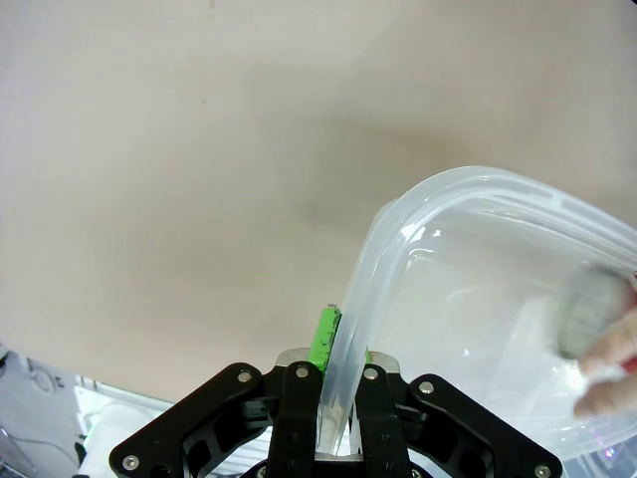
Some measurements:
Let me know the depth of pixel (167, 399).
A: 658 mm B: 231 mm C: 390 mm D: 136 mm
C: 390 mm

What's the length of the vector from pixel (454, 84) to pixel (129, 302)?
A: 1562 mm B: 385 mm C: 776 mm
B: 385 mm

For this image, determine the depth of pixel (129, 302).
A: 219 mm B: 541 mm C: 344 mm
C: 344 mm

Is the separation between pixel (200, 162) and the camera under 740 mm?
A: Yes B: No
A: Yes

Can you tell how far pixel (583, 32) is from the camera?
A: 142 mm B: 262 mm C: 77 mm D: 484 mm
B: 262 mm

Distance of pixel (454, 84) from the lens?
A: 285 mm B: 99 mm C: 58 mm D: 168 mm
A: 285 mm

